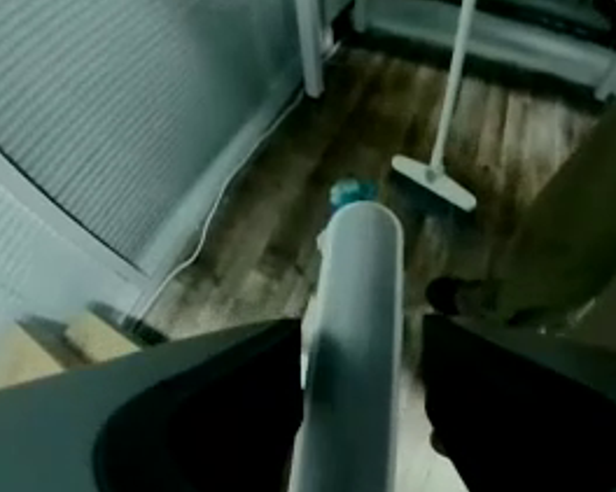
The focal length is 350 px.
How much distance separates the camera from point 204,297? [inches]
about 36.1 in
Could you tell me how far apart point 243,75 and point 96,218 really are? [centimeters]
about 54.9 cm
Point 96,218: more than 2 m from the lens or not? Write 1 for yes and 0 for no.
0
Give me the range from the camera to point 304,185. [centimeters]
about 101.8 cm
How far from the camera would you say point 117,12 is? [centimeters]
about 52.1 cm
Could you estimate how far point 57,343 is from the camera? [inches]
about 24.2 in
